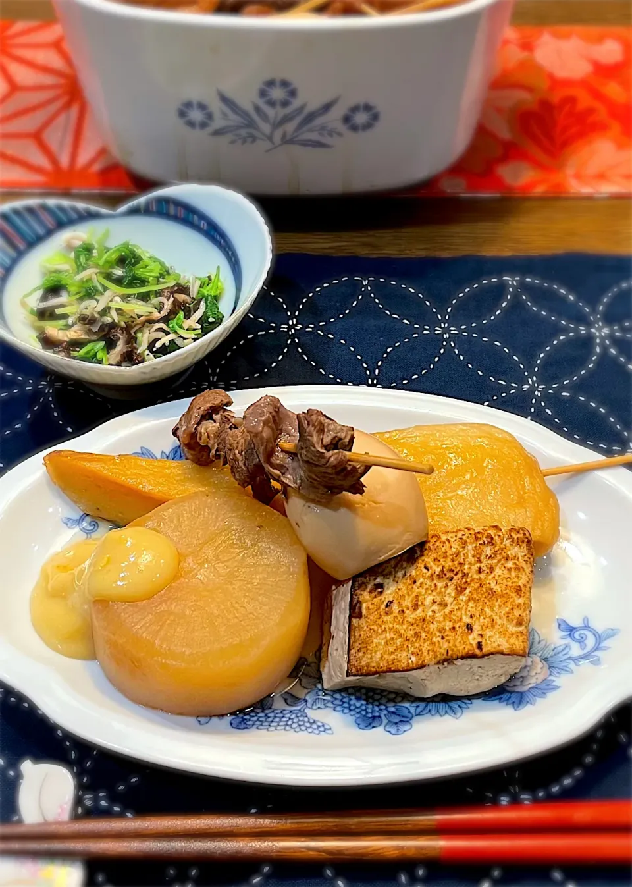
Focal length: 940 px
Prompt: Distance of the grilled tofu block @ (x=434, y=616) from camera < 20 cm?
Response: No

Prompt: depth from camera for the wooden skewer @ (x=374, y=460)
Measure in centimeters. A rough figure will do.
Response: It's 29 cm away.

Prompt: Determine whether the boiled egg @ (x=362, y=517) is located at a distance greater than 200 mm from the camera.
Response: Yes

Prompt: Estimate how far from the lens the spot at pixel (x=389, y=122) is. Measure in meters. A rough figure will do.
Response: Close to 0.43 m.

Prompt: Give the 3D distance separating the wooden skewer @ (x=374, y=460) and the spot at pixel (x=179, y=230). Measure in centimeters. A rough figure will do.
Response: It comes to 20 cm.

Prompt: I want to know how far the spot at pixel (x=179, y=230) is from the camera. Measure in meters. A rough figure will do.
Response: Roughly 0.44 m from the viewpoint.

